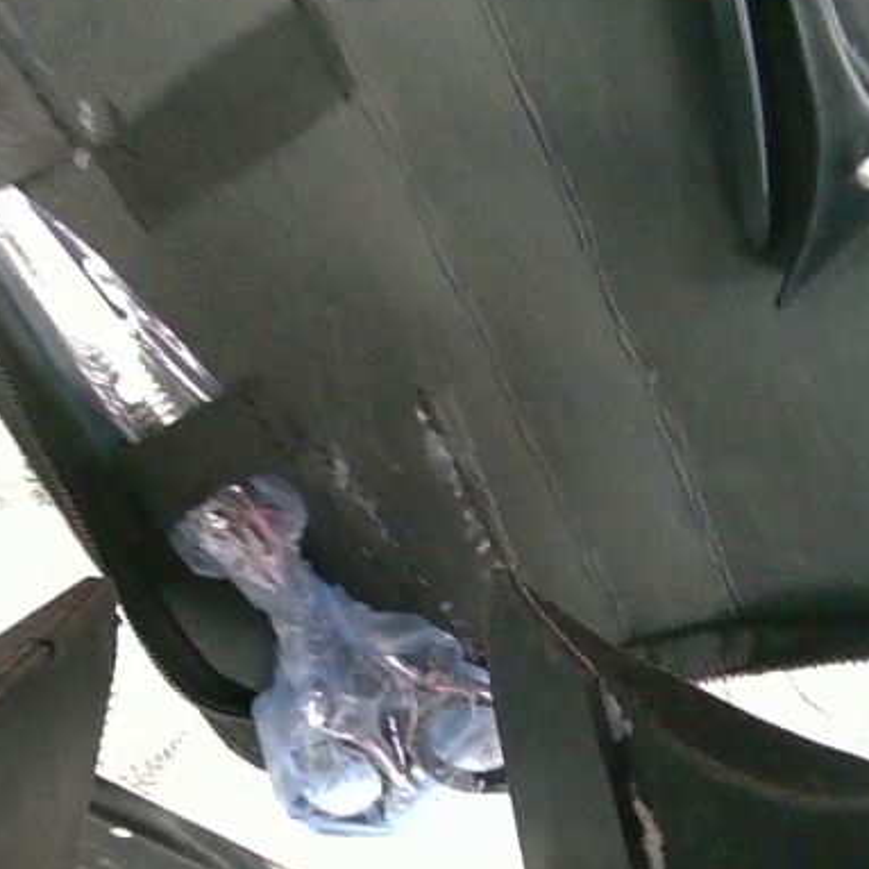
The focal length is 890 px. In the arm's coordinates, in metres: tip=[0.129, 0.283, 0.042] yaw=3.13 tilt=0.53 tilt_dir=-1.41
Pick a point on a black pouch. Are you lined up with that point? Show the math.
Black pouch: at (441, 184)
Where the gripper would land: (316, 536)
Error right in the picture: about 0.020 m
Error up in the picture: about 0.065 m
Picture right, in the arm's axes = (cos(yaw), sin(yaw)) = (cos(3.13), sin(3.13)) = (-1.000, 0.012)
Picture up, in the arm's axes = (-sin(yaw), cos(yaw)) = (-0.012, -1.000)
Move = error right * picture right + error up * picture up = 0.020 * (-1.000, 0.012) + 0.065 * (-0.012, -1.000) = (-0.021, -0.065) m
Target = tip + move = (0.129, 0.283) + (-0.021, -0.065) = (0.108, 0.218) m
Length of the move = sqrt((-0.021)^2 + (-0.065)^2) = 0.068 m
Lined up (within 0.02 m)? 0.068 >= 0.02, so no
